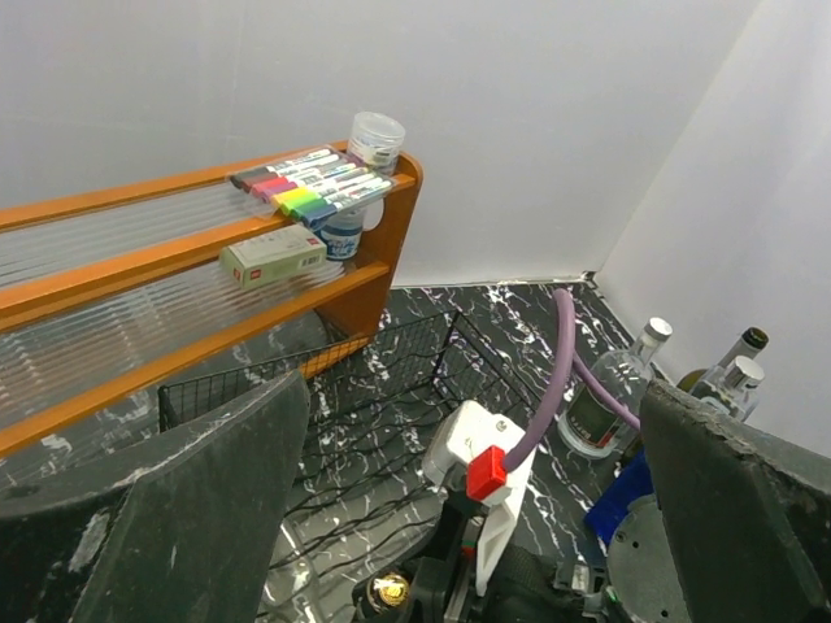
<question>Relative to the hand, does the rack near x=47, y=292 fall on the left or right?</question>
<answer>My answer: left.</answer>
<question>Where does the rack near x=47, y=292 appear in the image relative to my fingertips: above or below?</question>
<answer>The rack near x=47, y=292 appears above the fingertips in the image.</answer>
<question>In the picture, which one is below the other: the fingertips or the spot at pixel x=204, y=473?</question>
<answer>In the picture, the spot at pixel x=204, y=473 is below the fingertips.</answer>
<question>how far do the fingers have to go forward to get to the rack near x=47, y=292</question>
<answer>Approx. 0.17 metres.</answer>
